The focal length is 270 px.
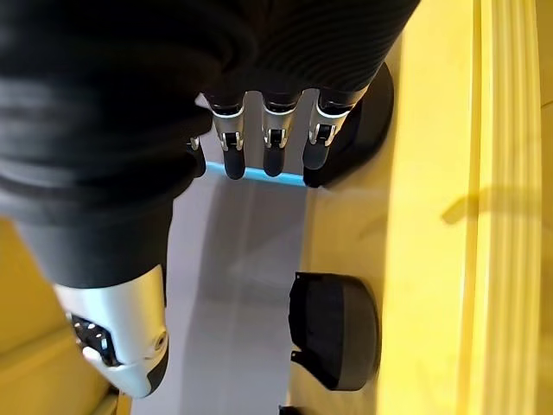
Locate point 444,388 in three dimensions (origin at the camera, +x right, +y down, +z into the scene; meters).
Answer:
(0.149, 0.138, 0.224)

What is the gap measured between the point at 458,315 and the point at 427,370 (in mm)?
63

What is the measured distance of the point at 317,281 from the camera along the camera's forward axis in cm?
45.6

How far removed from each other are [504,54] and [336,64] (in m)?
0.248

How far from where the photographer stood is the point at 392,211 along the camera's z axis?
0.325 meters

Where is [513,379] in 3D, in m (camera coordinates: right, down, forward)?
(0.179, 0.114, 0.193)

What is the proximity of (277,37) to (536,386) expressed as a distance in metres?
0.282

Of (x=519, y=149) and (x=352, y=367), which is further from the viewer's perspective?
(x=352, y=367)

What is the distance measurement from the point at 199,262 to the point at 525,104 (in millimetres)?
777

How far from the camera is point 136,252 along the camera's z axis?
0.213 feet

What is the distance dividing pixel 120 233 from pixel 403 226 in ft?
1.002

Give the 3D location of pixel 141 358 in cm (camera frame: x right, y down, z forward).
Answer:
(-3.5, 4.0, 7.9)

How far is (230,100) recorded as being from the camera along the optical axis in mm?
137

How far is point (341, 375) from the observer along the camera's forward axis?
0.306 meters

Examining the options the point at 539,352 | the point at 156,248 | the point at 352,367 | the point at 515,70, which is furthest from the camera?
the point at 352,367

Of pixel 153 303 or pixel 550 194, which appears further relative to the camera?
pixel 550 194

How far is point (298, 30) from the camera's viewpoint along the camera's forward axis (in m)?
0.068

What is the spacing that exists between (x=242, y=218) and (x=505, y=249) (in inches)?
27.36

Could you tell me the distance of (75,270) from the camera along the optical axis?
0.206 ft

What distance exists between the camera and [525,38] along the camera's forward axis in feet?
0.741

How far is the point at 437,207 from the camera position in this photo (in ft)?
0.846

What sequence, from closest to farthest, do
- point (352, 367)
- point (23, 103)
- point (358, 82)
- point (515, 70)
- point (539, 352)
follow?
point (23, 103) < point (358, 82) < point (539, 352) < point (515, 70) < point (352, 367)

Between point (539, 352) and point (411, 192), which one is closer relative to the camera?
point (539, 352)
